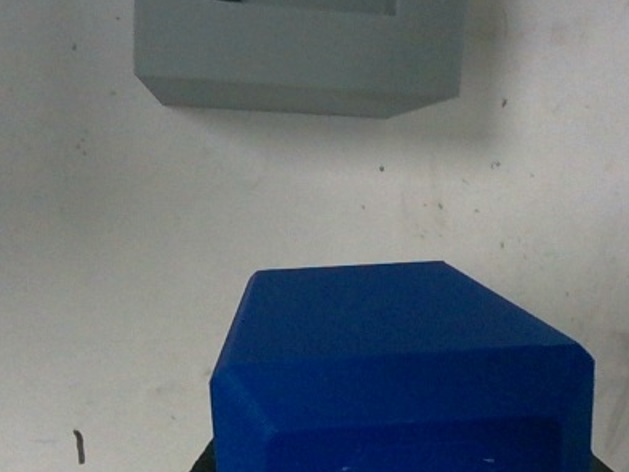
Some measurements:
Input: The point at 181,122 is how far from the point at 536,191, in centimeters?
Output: approx. 15.3 cm
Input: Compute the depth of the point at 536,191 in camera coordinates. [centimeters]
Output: approx. 28.0 cm
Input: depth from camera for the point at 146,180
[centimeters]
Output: approx. 25.2 cm
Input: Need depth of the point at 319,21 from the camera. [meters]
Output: approx. 0.178 m
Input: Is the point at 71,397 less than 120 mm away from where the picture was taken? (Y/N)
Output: N
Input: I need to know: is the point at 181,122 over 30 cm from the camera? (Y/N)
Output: N
